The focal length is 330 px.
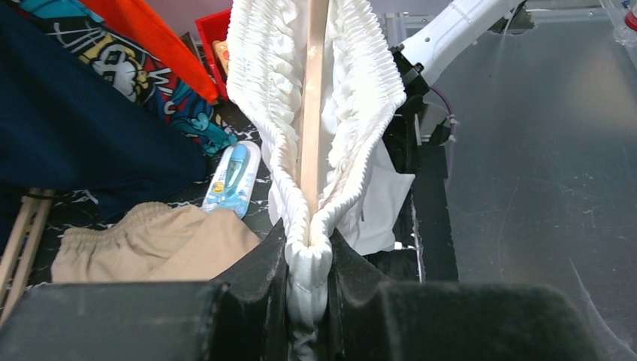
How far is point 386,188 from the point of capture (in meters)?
0.509

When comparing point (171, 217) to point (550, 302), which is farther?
point (171, 217)

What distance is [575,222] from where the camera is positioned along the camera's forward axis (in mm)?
495

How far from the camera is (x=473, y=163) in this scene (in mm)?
552

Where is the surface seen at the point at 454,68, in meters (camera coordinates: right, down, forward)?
(0.283, -0.231, 0.646)

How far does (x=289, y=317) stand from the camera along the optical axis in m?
0.100

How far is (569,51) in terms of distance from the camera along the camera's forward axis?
64.4cm

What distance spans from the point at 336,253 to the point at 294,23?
0.126m

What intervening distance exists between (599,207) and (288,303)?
61.0 cm

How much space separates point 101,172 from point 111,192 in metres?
0.056

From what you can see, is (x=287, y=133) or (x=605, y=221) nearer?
(x=287, y=133)

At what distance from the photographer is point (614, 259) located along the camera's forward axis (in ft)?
1.533

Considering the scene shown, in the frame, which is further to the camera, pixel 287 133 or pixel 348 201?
pixel 287 133

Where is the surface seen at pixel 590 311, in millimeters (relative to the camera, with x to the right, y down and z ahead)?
(382, 176, 441)

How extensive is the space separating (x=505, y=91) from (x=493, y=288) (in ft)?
2.303

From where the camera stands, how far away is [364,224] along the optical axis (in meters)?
0.491

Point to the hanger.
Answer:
(314, 98)

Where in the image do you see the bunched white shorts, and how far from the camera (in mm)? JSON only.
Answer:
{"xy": [263, 90], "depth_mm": 150}

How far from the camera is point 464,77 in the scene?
2.082ft
